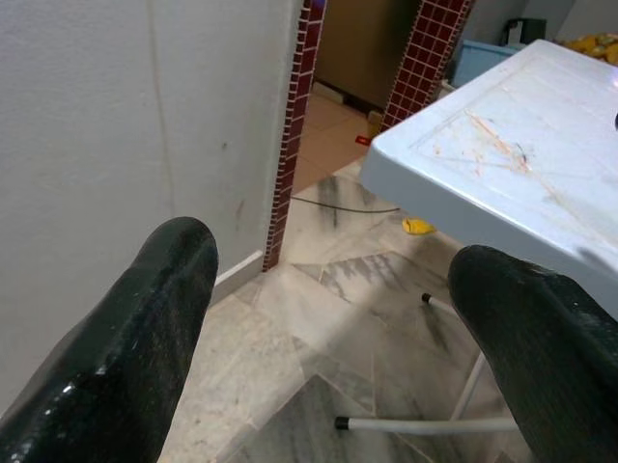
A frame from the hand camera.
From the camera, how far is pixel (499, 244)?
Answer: 31.7 cm
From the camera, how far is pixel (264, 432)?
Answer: 85.6 cm
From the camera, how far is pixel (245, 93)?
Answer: 76.0 cm
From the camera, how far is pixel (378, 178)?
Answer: 36.2 cm
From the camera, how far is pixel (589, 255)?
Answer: 29.1 cm
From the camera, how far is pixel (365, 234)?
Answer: 140.3 cm
